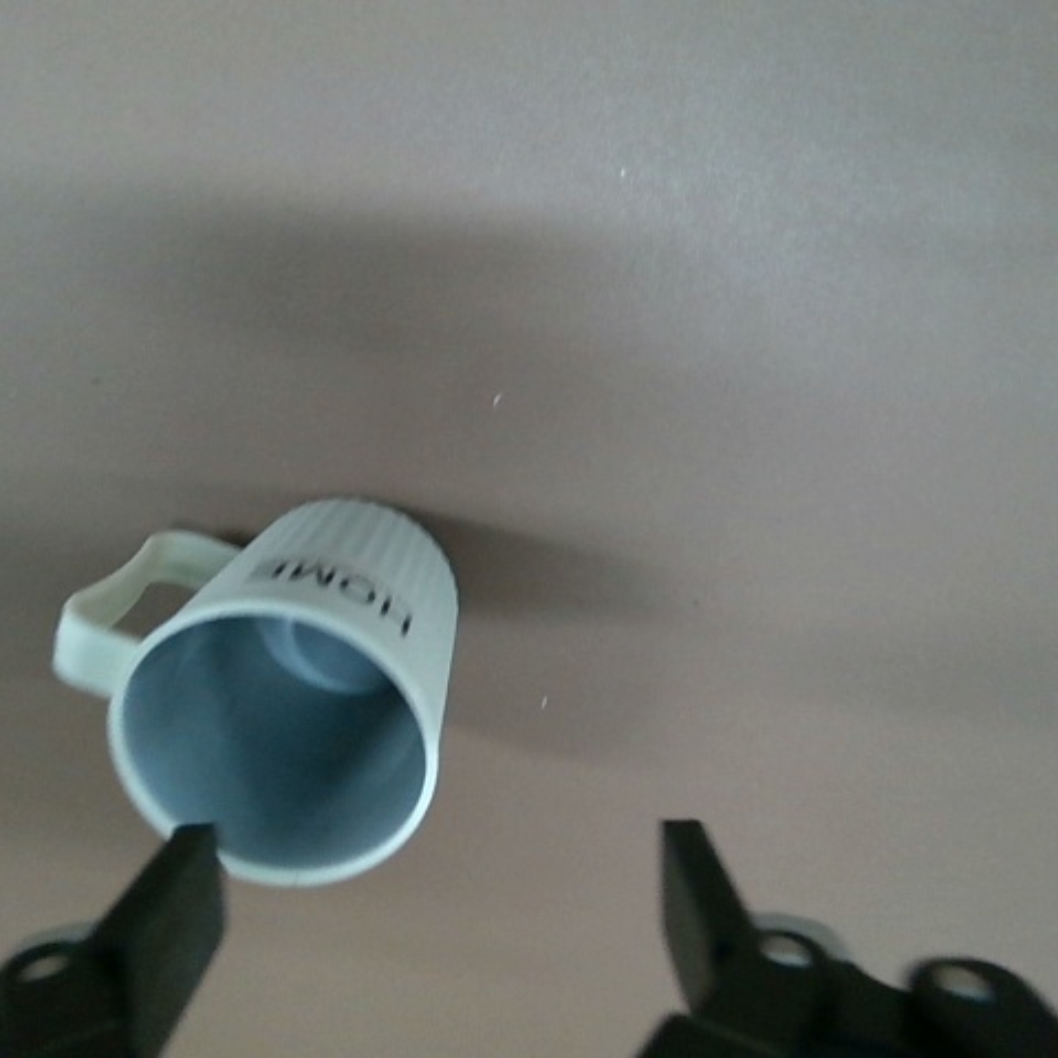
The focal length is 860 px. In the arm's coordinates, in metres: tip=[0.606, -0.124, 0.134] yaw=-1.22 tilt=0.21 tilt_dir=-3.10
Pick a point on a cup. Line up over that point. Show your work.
Cup: at (265, 660)
Spot straight below the gripper: (489, 579)
Error right in the picture ≈ -0.078 m
Error up in the picture ≈ -0.028 m
Picture right, in the arm's axes = (cos(yaw), sin(yaw)) = (cos(-1.22), sin(-1.22)) = (0.344, -0.939)
Picture up, in the arm's axes = (-sin(yaw), cos(yaw)) = (0.939, 0.344)
Move = error right · picture right + error up · picture up = -0.078 · (0.344, -0.939) + (-0.028) · (0.939, 0.344) = (-0.053, 0.064) m
Goal = tip + move = (0.606, -0.124) + (-0.053, 0.064) = (0.553, -0.060) m
Length of the move = √((-0.053)² + 0.064²) = 0.083 m
Already lined up (within 0.02 m)? 0.083 ≥ 0.02, so no
